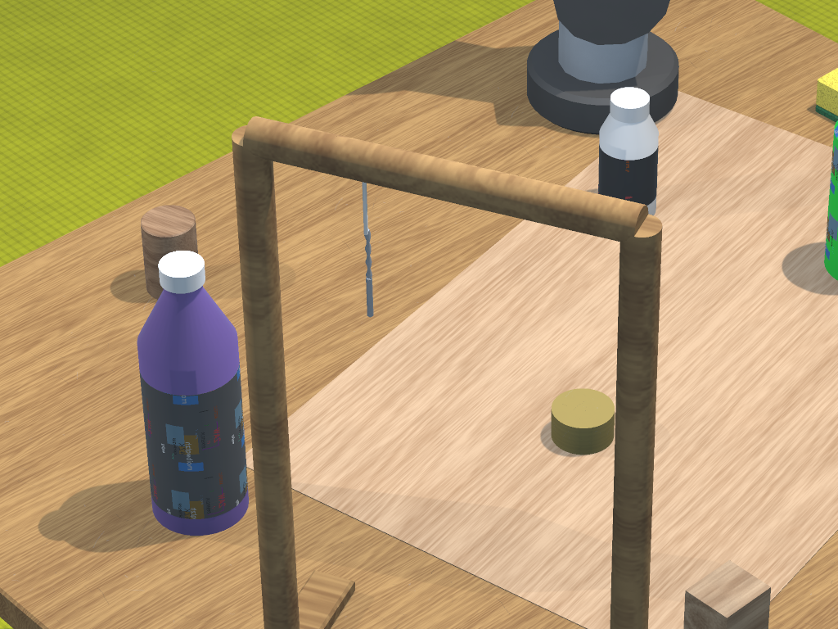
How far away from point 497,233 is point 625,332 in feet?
2.218

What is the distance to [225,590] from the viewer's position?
2.081 metres

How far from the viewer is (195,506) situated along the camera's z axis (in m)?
2.109

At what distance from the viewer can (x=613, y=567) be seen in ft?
6.044

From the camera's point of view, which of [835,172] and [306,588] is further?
[835,172]

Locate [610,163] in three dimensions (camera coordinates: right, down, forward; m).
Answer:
(0.146, -0.116, 2.375)

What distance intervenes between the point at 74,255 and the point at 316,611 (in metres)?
0.462

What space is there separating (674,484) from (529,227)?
0.322 metres

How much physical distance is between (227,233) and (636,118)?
0.329m

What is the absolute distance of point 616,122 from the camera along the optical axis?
2.360m

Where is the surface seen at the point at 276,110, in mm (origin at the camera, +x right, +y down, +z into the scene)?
(-191, -272, 4152)

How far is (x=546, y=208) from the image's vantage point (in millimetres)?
1702

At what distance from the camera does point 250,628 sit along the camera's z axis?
2050mm

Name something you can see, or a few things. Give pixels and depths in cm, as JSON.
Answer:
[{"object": "cap", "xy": [583, 421], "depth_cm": 217.6}]

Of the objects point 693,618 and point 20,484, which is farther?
point 20,484

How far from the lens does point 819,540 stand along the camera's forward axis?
2.108 metres

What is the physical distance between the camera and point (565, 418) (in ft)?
7.150

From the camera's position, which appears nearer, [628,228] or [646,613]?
[628,228]
